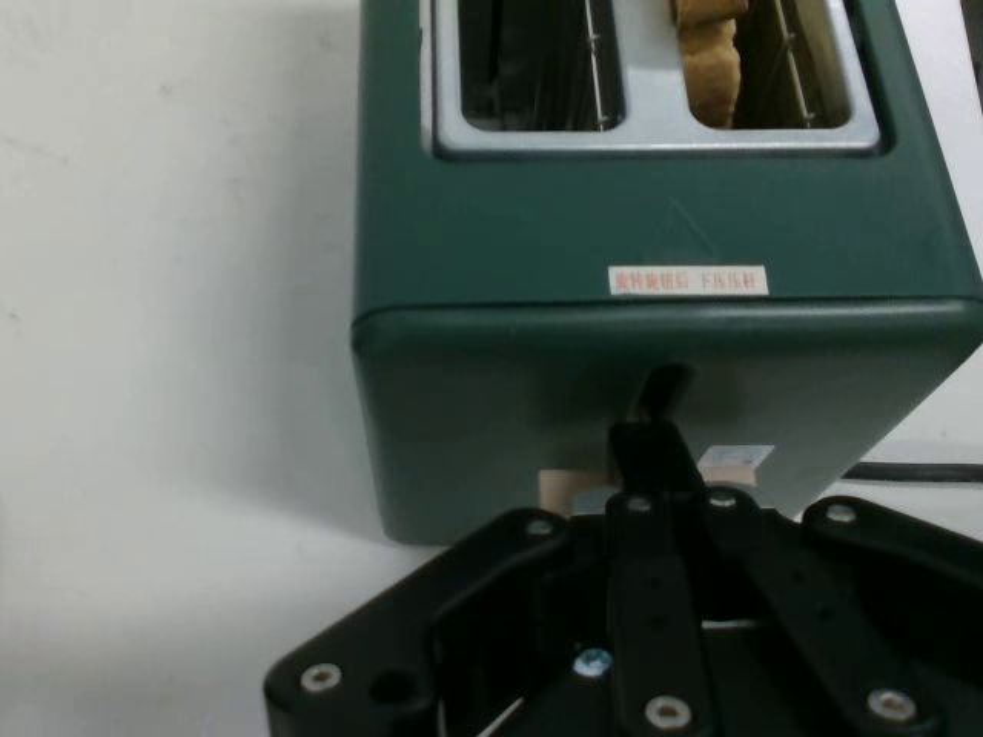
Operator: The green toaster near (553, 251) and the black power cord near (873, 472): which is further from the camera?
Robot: the black power cord
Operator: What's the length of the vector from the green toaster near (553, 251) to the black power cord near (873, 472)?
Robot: 0.200 m
